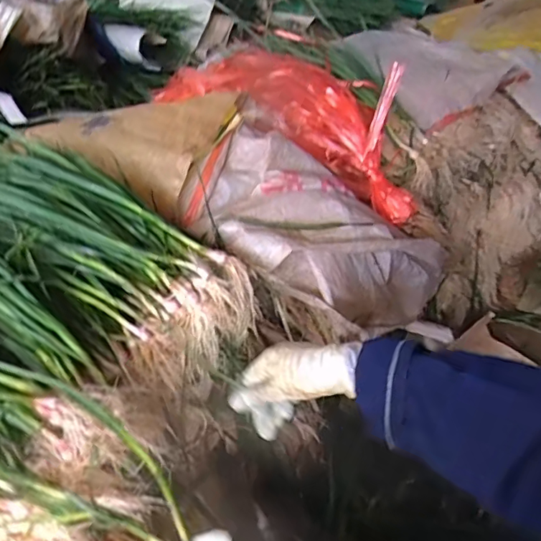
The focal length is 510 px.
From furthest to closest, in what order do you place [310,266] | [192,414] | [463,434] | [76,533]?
[310,266]
[192,414]
[76,533]
[463,434]

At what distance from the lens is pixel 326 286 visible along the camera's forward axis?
69.9 centimetres

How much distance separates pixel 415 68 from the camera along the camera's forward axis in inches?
38.48

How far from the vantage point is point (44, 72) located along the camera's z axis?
1.108m

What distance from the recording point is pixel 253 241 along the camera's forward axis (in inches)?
26.01

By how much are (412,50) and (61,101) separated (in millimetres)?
761

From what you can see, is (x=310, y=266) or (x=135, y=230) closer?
(x=135, y=230)

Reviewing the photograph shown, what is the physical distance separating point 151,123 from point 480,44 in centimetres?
141.5

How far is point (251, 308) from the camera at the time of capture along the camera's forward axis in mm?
612

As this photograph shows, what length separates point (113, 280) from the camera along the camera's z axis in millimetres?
605

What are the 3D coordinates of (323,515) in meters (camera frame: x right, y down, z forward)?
(0.079, 0.366, 0.756)

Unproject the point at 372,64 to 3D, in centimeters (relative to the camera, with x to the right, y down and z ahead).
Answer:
(20.2, -41.0, 100.7)

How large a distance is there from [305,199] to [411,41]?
1.643 ft

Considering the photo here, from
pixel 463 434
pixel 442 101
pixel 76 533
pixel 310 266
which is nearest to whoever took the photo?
pixel 463 434

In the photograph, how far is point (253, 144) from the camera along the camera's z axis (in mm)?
741

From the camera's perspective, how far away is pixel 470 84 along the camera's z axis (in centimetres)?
100.8

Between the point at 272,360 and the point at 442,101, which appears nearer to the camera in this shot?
the point at 272,360

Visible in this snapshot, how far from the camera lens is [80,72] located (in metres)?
1.197

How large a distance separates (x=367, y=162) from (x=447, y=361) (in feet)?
1.558

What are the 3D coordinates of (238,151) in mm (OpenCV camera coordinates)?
(-47, -177, 750)

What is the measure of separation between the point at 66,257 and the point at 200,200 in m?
0.200

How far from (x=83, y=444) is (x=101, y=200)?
11.88 inches

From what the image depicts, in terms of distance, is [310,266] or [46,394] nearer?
[46,394]
